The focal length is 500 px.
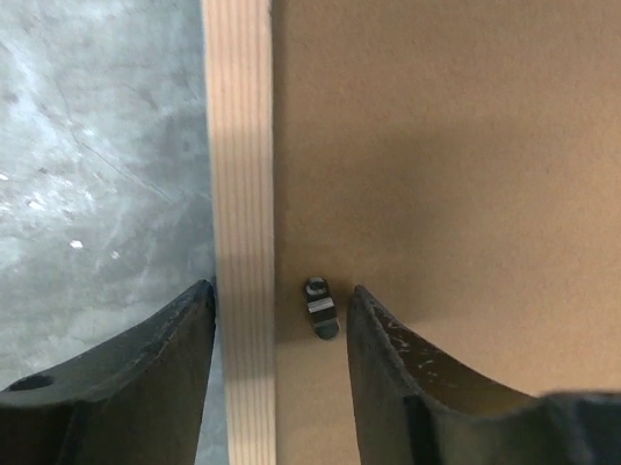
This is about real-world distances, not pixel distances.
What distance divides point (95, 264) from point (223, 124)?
58 mm

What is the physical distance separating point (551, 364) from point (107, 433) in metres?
0.174

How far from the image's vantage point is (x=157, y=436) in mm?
89

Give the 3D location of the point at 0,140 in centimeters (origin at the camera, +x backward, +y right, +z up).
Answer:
(-12.7, -8.0, 2.4)

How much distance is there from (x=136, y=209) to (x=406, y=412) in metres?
0.101

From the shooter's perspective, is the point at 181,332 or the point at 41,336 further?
the point at 41,336

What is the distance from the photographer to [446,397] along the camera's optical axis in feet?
0.229

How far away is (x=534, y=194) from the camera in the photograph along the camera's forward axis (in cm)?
16.0

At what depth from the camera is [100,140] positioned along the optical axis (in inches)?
5.17

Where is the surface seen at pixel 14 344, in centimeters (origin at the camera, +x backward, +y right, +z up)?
(-15.3, -9.2, -3.5)

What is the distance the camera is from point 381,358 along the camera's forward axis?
9.1 cm

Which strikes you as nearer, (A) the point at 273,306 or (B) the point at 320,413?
(A) the point at 273,306

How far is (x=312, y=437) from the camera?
0.615 feet

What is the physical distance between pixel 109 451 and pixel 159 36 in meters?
0.097

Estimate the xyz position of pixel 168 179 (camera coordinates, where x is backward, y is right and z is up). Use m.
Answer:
(-0.139, -0.040, 0.015)

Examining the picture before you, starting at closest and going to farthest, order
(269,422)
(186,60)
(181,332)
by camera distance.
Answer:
(181,332) < (186,60) < (269,422)

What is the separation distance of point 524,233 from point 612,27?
65 millimetres

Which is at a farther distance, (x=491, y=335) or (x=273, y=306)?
(x=491, y=335)

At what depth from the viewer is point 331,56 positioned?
0.131m

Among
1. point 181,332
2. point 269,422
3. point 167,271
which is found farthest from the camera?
point 269,422

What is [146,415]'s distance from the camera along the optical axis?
0.083 metres

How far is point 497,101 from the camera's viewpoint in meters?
0.144

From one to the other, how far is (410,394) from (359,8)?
9.7 cm
